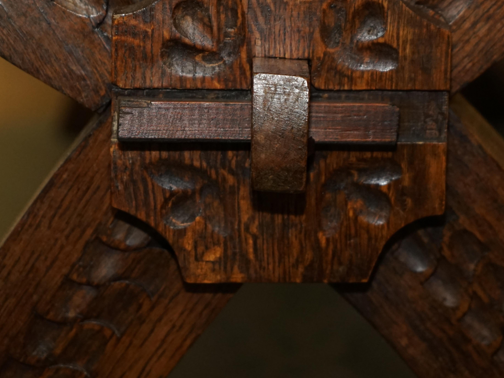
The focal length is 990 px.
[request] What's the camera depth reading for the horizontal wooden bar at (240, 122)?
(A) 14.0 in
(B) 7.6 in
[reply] (A) 14.0 in
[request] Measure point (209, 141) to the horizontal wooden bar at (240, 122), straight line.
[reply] 0.5 in
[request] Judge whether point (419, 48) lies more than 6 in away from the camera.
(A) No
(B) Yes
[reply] (B) Yes
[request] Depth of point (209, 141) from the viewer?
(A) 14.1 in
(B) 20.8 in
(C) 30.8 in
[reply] (A) 14.1 in
